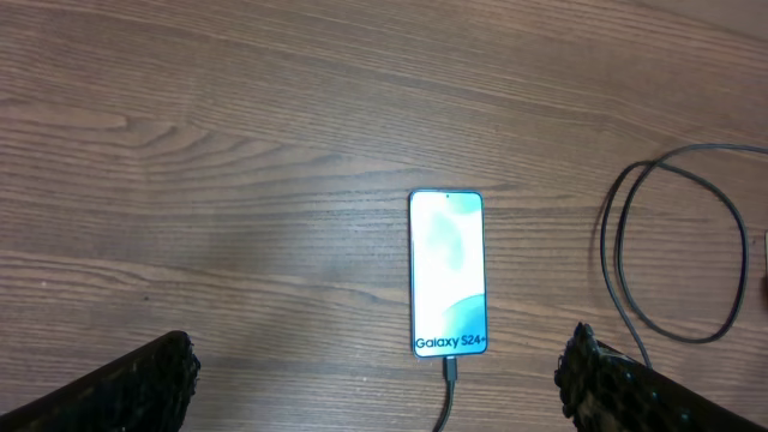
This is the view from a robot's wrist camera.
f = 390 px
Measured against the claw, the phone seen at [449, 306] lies right.
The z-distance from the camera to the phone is 371mm.
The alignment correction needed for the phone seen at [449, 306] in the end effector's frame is 61mm right and 168mm down.
